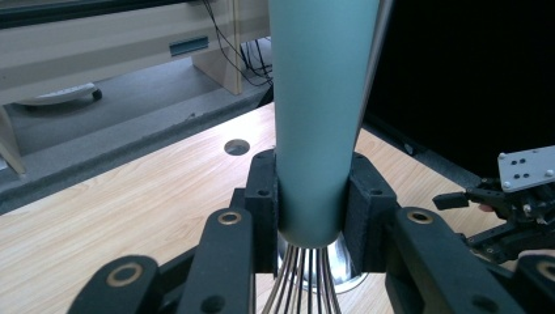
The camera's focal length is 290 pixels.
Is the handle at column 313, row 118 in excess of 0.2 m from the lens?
No.
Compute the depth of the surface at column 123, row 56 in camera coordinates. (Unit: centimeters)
It's 127 cm away.
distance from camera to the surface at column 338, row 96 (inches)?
The surface at column 338, row 96 sits about 3 in away.
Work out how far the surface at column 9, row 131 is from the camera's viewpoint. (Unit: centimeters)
The camera is 137 cm from the surface at column 9, row 131.
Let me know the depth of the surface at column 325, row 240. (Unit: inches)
4 in, roughly.
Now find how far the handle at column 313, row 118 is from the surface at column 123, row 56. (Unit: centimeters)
146 cm or so.
